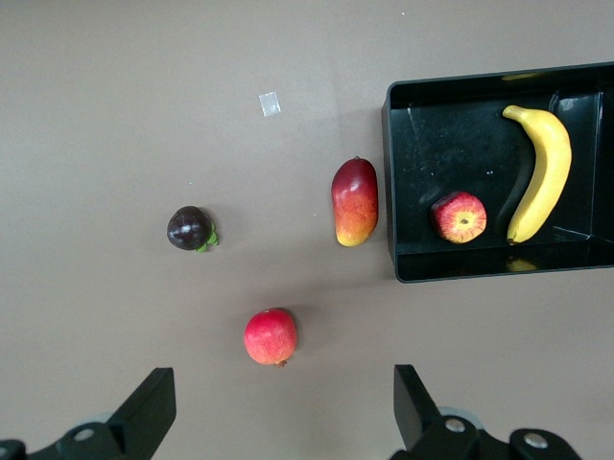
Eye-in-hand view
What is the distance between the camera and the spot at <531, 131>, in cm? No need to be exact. 50
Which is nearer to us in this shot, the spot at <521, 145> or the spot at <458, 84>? spot at <458, 84>
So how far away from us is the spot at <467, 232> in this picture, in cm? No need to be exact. 48
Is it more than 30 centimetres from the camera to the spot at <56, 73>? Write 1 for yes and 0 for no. 1
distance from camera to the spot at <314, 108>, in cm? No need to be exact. 52
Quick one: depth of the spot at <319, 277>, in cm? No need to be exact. 56
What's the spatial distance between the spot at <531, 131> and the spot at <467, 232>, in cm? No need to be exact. 17
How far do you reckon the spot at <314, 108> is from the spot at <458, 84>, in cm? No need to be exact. 19
